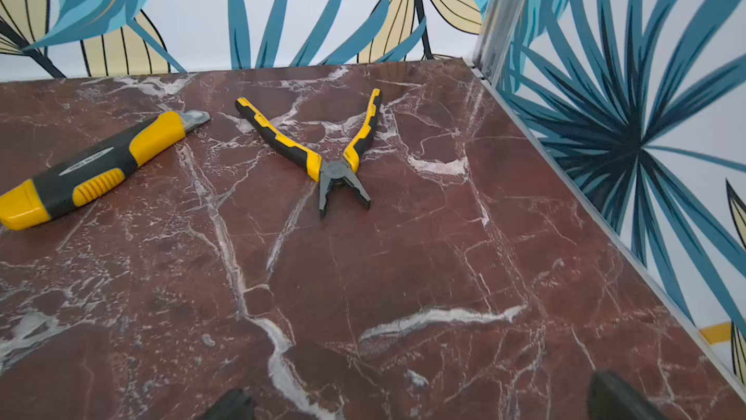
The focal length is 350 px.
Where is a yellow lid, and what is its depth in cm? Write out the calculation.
Pixel: (20, 211)
Edge pixels: (10, 190), (28, 227)
Span in the image = sqrt((28 - 10)^2 + (227 - 190)^2) = 41 px
Actual span ≈ 2.7 cm
Depth = focal length * actual span / span in the image = 350 * 2.7 / 41 = 23.0 cm
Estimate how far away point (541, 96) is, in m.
0.495
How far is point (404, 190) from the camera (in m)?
0.334
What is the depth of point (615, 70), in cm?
38.4
